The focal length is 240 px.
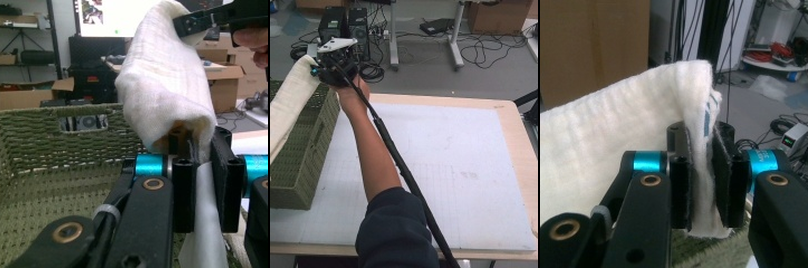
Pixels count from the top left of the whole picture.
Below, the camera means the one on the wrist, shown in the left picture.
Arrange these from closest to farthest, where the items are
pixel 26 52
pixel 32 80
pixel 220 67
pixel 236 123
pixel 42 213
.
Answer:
pixel 42 213 → pixel 220 67 → pixel 236 123 → pixel 26 52 → pixel 32 80

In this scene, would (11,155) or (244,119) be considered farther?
(244,119)

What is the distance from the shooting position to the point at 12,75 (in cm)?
312.2

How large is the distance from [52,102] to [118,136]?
152.8 cm

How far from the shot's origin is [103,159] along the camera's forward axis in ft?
1.552

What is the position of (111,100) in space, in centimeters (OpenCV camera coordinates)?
(-24.2, -38.4, 284.7)

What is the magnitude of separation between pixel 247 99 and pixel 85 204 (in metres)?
2.783

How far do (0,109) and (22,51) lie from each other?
902 millimetres

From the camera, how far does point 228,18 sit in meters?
0.253

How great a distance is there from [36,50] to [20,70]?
318 millimetres

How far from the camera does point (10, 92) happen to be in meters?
2.463

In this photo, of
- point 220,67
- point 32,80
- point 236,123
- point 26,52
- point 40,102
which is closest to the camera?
point 220,67

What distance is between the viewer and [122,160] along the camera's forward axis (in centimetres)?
47.8

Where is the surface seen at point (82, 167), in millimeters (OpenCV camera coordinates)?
(-92, 62, 466)

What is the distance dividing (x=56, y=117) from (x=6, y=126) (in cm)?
7.5

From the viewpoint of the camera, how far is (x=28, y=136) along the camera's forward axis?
0.435m

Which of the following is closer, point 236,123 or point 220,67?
point 220,67

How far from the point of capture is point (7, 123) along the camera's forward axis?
42.1 centimetres

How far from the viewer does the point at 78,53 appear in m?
2.890

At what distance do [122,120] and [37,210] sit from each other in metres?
0.193

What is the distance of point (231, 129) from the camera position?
220.1 cm

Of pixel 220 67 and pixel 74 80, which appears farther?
pixel 74 80

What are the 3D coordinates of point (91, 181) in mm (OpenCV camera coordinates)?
(-70, 80, 429)
